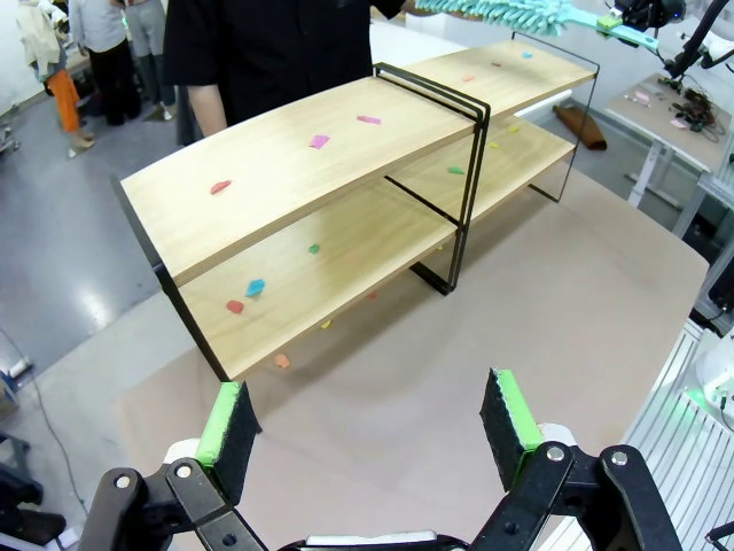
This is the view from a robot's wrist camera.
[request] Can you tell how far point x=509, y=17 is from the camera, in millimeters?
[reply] About 521 mm
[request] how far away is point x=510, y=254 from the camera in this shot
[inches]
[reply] About 31.7 in
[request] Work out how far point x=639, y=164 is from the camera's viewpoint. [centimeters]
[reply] About 253.9 cm
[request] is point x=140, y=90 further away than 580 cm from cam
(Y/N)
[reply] N
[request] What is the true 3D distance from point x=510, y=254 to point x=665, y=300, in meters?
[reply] About 0.363 m
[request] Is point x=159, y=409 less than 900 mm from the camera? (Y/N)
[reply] Y
